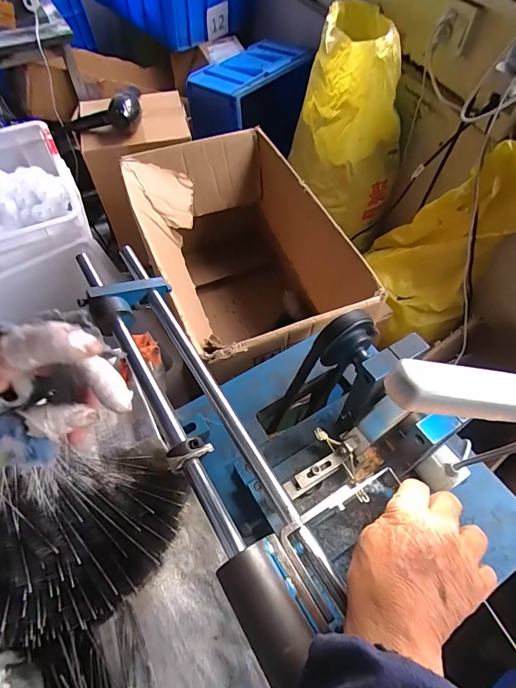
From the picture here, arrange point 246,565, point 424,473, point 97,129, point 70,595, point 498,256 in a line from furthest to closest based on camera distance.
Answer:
point 97,129 > point 498,256 > point 424,473 > point 70,595 > point 246,565

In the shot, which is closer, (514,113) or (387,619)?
(387,619)

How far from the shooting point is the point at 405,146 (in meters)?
1.080

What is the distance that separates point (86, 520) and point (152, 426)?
112 mm

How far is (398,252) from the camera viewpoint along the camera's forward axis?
1030 millimetres

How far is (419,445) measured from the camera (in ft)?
1.015

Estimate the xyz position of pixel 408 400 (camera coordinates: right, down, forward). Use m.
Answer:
(0.079, 0.030, 0.204)

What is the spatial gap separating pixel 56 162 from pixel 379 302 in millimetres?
817

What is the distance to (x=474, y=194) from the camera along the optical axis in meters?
0.813

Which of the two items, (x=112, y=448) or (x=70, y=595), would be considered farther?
(x=112, y=448)

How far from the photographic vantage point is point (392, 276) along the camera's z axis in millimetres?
1062

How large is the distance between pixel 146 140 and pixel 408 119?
710mm

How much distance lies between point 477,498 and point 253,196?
0.760 metres

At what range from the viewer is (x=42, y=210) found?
0.817 metres

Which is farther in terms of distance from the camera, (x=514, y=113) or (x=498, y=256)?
(x=498, y=256)

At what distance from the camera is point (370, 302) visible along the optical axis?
1.969ft

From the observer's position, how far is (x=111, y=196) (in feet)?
4.110

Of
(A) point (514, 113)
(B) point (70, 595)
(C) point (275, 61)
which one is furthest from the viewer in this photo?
(C) point (275, 61)

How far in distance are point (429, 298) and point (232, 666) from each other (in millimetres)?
923

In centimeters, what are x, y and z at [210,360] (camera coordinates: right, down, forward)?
(-6.5, 2.2, 53.3)

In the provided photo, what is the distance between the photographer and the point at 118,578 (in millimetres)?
331

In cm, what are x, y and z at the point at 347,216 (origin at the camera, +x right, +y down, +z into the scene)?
(25.2, -36.1, 110.2)

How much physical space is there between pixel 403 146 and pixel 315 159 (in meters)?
0.271
